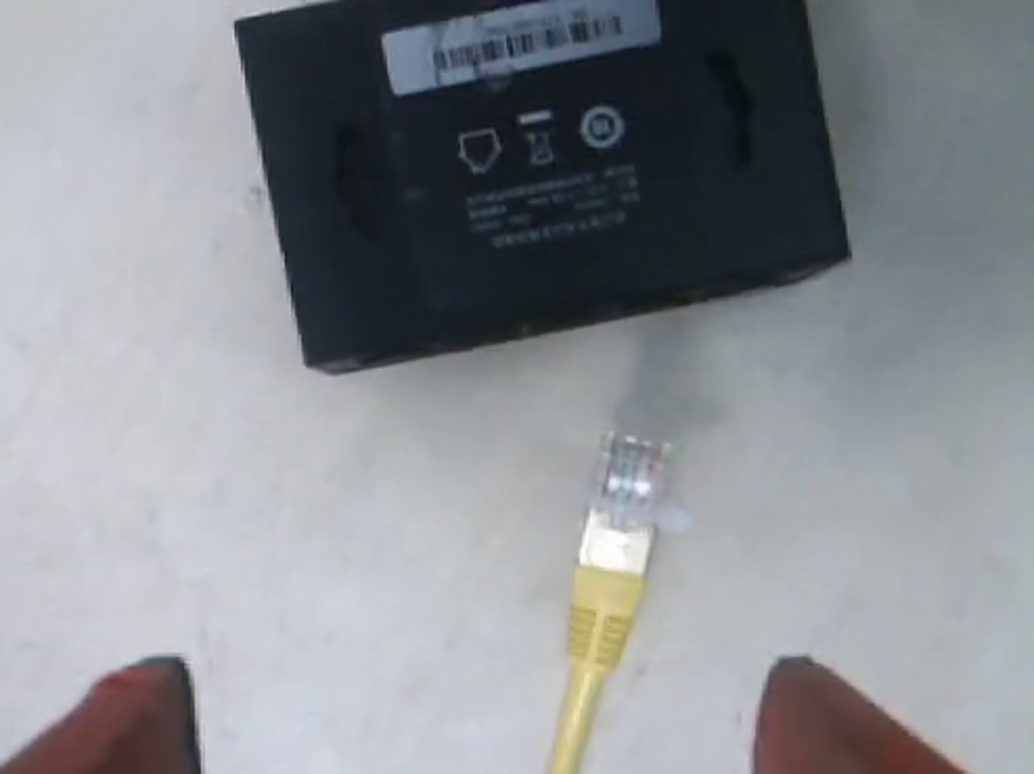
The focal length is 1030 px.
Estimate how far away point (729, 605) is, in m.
0.178
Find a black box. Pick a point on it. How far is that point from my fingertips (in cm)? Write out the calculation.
Where the fingertips would meet: pixel (483, 729), depth ≈ 12.0 cm
Black box: pixel (495, 172), depth ≈ 15.0 cm
Ahead = object depth - fingertip depth = 15.0 - 12.0 = 3.0 cm
Right of the fingertips ≈ 0.2 cm
Down from the fingertips ≈ -7.3 cm
Total distance = sqrt(ahead^2 + right^2 + down^2) = sqrt(3.0^2 + 0.2^2 + (-7.3)^2) = 7.9 cm
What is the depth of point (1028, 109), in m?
0.174
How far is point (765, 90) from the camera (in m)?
0.150
